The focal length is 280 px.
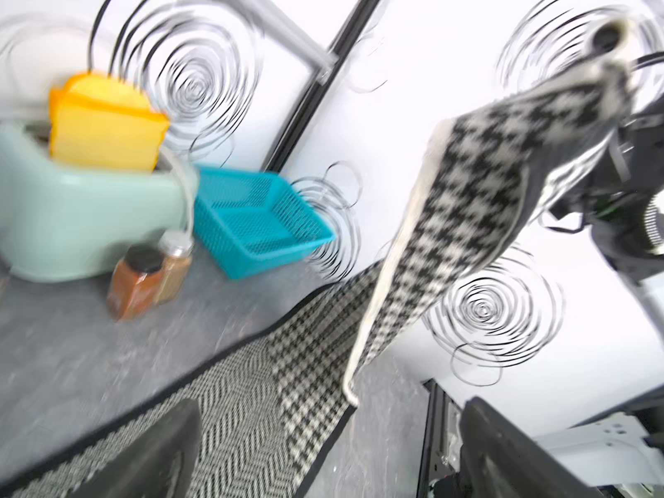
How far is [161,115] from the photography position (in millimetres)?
349

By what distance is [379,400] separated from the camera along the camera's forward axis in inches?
23.41

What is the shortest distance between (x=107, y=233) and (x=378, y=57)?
0.656 meters

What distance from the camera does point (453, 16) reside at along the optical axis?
1.961 ft

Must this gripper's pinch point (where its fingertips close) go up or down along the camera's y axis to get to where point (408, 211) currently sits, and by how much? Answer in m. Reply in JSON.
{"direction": "up", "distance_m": 0.081}

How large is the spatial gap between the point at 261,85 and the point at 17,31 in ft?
1.266

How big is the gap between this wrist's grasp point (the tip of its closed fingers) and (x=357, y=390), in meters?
0.531

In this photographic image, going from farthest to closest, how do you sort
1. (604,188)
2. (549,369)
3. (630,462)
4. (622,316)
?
1. (549,369)
2. (622,316)
3. (630,462)
4. (604,188)

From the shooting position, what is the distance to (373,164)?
0.728m

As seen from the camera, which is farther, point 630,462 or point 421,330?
point 421,330

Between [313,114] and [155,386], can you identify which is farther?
[313,114]

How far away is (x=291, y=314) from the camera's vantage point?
0.599m

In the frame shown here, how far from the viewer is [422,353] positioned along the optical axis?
0.777 m

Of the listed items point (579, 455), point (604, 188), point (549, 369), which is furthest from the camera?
point (549, 369)

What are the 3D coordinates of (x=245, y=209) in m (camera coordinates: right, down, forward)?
(-0.240, -0.100, 0.765)

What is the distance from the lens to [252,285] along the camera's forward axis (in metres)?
0.595

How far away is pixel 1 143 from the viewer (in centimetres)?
30.2

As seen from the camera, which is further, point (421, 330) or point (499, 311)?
point (421, 330)

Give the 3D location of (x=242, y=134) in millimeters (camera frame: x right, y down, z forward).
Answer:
(-220, -261, 681)

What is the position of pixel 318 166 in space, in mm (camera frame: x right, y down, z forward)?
(-39, -219, 793)

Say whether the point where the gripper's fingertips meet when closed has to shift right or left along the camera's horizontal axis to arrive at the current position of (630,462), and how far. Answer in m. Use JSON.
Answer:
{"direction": "right", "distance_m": 0.384}

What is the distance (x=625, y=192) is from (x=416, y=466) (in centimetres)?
53.2

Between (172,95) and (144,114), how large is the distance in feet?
0.611

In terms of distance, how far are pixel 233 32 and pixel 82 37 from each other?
224 millimetres

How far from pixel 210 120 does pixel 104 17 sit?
0.776 ft

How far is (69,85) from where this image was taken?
0.325 meters

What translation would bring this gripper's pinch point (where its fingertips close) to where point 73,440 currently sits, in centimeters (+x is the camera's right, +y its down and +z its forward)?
(-26.8, 13.6, 18.9)
